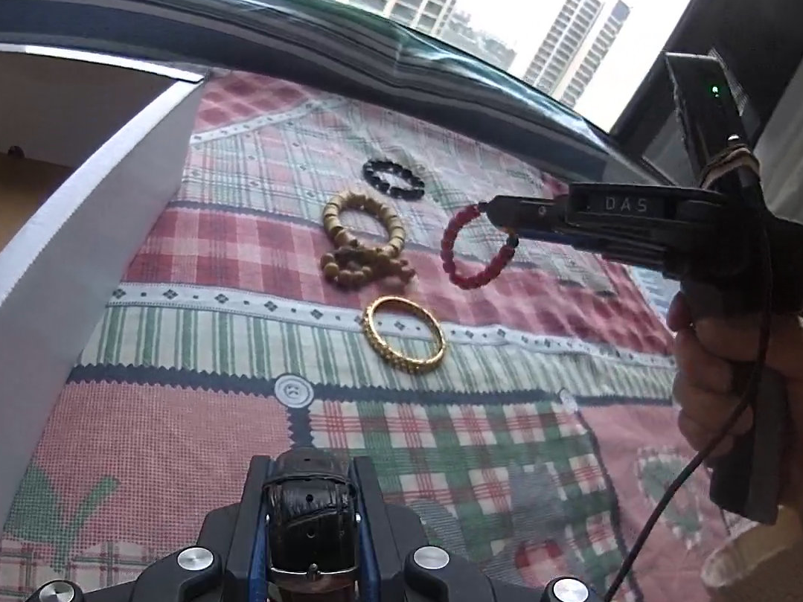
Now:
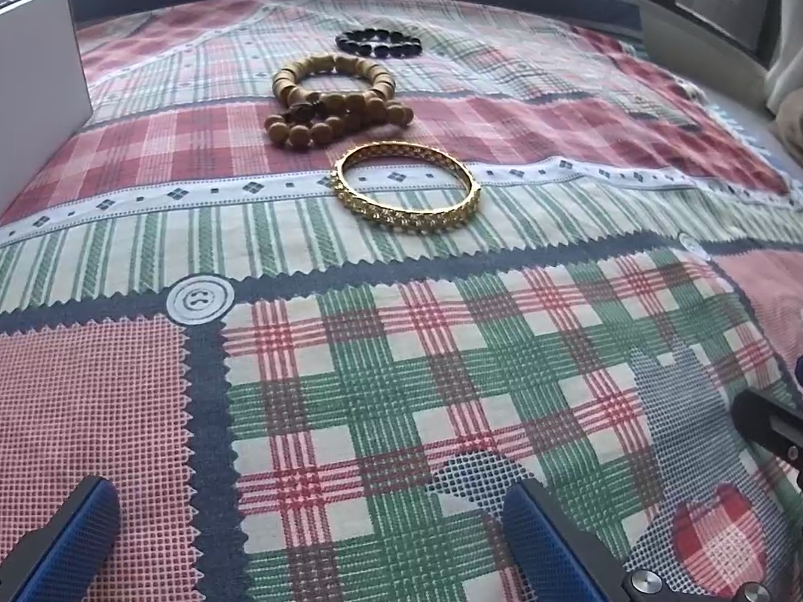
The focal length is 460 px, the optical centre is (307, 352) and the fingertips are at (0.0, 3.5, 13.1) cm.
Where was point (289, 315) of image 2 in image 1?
[342, 412]
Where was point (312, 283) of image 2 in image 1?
[353, 394]
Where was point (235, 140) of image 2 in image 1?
[301, 265]
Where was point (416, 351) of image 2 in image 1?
[403, 444]
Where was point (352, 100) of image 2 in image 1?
[379, 255]
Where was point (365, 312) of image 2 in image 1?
[379, 418]
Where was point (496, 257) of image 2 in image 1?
[447, 395]
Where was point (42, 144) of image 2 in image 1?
[155, 214]
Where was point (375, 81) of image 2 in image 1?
[392, 234]
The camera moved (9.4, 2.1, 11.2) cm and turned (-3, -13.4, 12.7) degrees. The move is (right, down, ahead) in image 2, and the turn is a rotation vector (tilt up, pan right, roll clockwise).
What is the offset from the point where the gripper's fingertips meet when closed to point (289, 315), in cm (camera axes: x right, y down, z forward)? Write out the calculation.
In image 1: (342, 412)
Lens distortion: small
With the camera's turn undone = (342, 412) rotated by (3, 13.4, -12.7) degrees = (463, 368)
Disparity in x = 463 - 289 = 174 px
Pixels from centre = 463 - 307 = 156 px
Depth = (focal length * move right - pixels from centre * move ahead) / disparity = (460 * 9.4 - 156 * 11.2) / 174 = (4324 - 1747.2) / 174 = 2576.8 / 174 = 14.8 cm
Right of the camera = (x - centre x) * depth / focal length = (289 - 307) * 14.8 / 460 = -0.6 cm
Down from the camera = (y - centre y) * depth / focal length = (315 - 352) * 14.8 / 460 = -1.2 cm
From the fingertips = (right, down, depth) - fingertips = (-0.6, -1.2, 14.8) - (0.0, 3.5, 13.1) = (-0.6, -4.7, 1.7) cm
Between the fingers? no
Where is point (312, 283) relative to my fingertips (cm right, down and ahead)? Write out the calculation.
In image 1: (353, 394)
Lens distortion: small
With the camera's turn undone = (353, 394) rotated by (3, 13.4, -12.7) degrees = (471, 347)
Disparity in x = 471 - 312 = 159 px
Pixels from centre = 471 - 307 = 164 px
Depth = (focal length * move right - pixels from centre * move ahead) / disparity = (460 * 9.4 - 164 * 11.2) / 159 = (4324 - 1836.8) / 159 = 2487.2 / 159 = 15.6 cm
Right of the camera = (x - centre x) * depth / focal length = (312 - 307) * 15.6 / 460 = 0.2 cm
Down from the camera = (y - centre y) * depth / focal length = (283 - 352) * 15.6 / 460 = -2.3 cm
From the fingertips = (right, down, depth) - fingertips = (0.2, -2.3, 15.6) - (0.0, 3.5, 13.1) = (0.2, -5.8, 2.5) cm
Between the fingers? no
